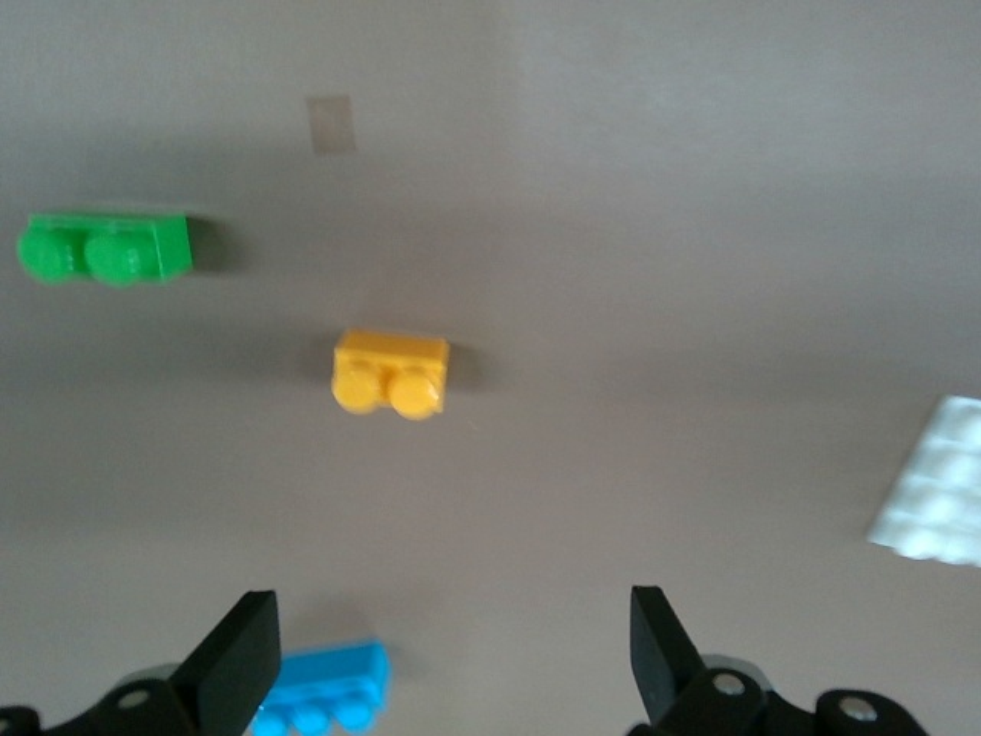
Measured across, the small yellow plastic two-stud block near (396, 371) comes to 64 mm.
